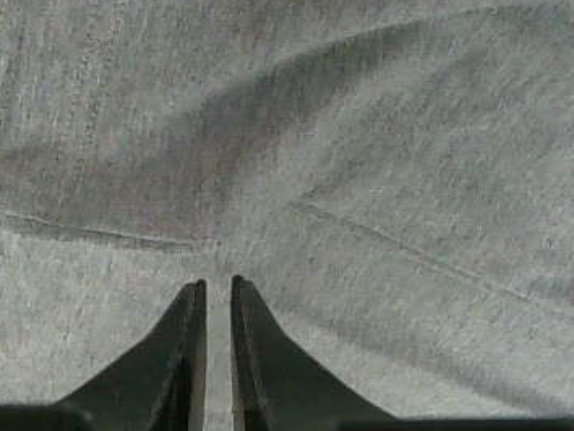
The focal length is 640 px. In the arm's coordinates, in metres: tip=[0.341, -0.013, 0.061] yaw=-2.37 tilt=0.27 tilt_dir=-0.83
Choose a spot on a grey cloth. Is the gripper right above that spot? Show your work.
Grey cloth: pixel (399, 73)
Where the gripper would land: (215, 231)
Error right in the image ≈ 0.049 m
Error up in the image ≈ 0.035 m
Image right, in the arm's axes = (cos(yaw), sin(yaw)) = (cos(-2.37), sin(-2.37)) = (-0.717, -0.697)
Image up, in the arm's axes = (-sin(yaw), cos(yaw)) = (0.697, -0.717)
Move = error right · image right + error up · image up = 0.049 · (-0.717, -0.697) + 0.035 · (0.697, -0.717) = (-0.011, -0.059) m
Target = tip + move = (0.341, -0.013) + (-0.011, -0.059) = (0.330, -0.072) m
Length of the move = √((-0.011)² + (-0.059)²) = 0.060 m
Lined up (within 0.02 m)? 0.060 ≥ 0.02, so no
